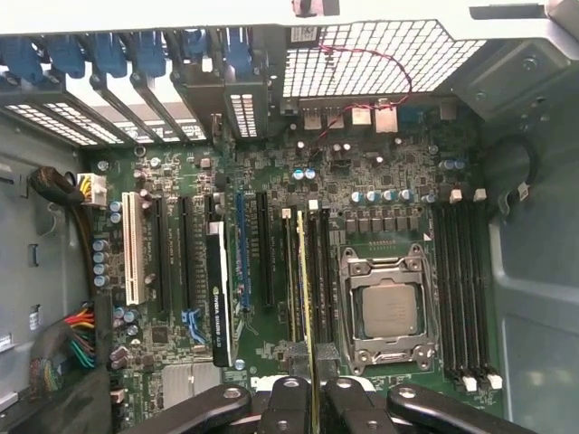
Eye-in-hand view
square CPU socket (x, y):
(x=384, y=312)
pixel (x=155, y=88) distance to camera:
19.1cm.
